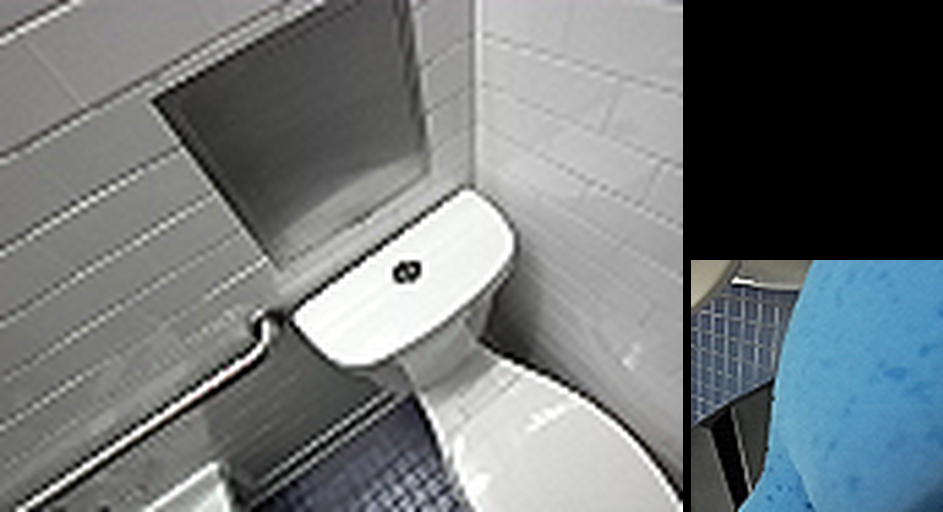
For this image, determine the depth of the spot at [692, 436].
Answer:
48.7 cm.
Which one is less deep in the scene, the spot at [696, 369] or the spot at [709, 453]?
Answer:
The spot at [709, 453].
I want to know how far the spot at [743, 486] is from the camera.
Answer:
47.7 cm.
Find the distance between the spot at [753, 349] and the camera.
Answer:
74.1 cm.
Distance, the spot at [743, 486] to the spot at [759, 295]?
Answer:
43.7 cm.
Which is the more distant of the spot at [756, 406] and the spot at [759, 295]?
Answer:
The spot at [759, 295].
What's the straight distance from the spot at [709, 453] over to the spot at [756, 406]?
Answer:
11.1 cm.
